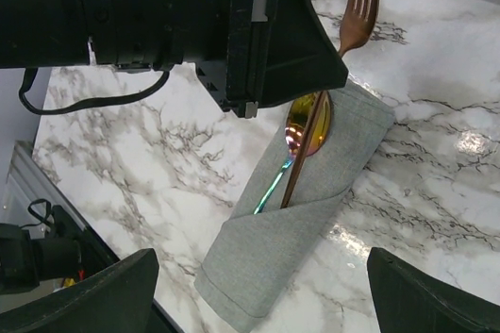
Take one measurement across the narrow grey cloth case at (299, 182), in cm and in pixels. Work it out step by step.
Actual span ~ 25.2 cm
Endpoints: (216, 312), (361, 87)
Apparent span = sqrt((361 - 216)**2 + (312 - 87)**2) = 268 px
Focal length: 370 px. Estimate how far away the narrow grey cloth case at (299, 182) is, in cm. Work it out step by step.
Distance from the camera = focal length * actual span / apparent span = 370 * 25.2 / 268 = 34.8 cm
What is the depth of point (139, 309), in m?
0.129
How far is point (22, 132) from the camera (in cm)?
69.2
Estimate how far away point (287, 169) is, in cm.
33.3
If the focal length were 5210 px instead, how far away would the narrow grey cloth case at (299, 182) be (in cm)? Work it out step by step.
Distance from the camera = focal length * actual span / apparent span = 5210 * 25.2 / 268 = 489.9 cm
